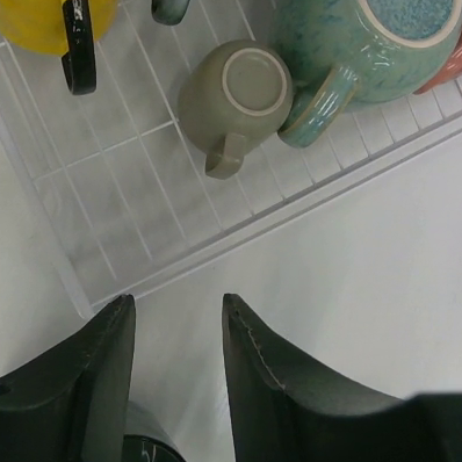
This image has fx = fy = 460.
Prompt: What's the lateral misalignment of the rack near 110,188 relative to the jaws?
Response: 50 millimetres left

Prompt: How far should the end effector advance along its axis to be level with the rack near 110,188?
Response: 169 millimetres

